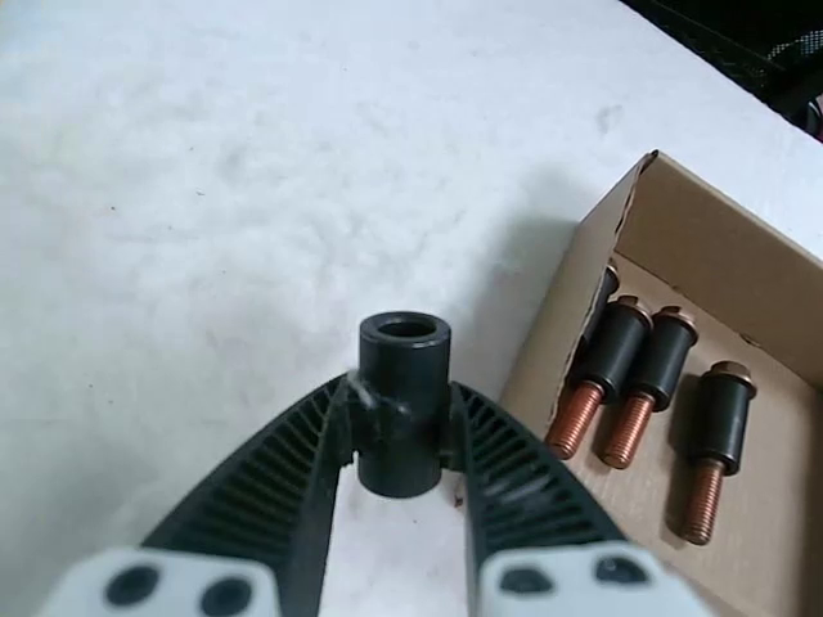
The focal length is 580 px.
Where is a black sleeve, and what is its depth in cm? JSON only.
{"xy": [403, 373], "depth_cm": 12.2}
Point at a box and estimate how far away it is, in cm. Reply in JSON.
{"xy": [720, 251], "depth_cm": 23.0}
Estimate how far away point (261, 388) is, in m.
0.175
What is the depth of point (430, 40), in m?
0.284
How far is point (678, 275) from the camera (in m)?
0.246
